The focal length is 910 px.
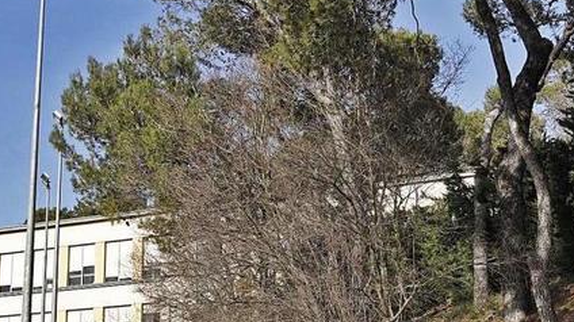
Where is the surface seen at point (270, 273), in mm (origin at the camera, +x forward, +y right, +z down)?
(15546, -290, 1934)

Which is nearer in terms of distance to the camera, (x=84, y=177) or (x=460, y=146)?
(x=460, y=146)

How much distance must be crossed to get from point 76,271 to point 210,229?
38.7 m

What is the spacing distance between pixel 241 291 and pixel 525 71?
703 centimetres

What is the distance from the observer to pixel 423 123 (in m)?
16.4

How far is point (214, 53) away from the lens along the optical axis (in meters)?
19.3

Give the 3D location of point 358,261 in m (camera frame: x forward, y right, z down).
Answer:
(13.23, 1.03, 1.47)

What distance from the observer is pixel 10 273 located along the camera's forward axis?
56.2 m

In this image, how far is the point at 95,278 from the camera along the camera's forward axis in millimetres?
53809

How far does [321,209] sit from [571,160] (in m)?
12.2

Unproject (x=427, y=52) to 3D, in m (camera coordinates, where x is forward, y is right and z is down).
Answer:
(19.53, 2.97, -2.30)

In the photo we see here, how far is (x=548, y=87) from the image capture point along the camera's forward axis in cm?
4258

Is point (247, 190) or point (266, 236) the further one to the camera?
point (247, 190)

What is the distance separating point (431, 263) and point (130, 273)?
3797cm

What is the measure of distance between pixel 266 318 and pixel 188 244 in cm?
637

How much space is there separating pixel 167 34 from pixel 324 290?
35.3ft

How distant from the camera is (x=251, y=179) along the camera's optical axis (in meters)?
17.3

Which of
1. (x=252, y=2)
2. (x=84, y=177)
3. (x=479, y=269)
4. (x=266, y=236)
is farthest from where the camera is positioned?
(x=84, y=177)

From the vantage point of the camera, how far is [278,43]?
15641 mm

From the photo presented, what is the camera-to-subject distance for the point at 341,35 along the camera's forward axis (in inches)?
588

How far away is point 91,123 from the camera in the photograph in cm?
3505

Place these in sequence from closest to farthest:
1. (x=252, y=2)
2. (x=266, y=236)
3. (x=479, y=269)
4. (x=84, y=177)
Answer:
1. (x=266, y=236)
2. (x=252, y=2)
3. (x=479, y=269)
4. (x=84, y=177)
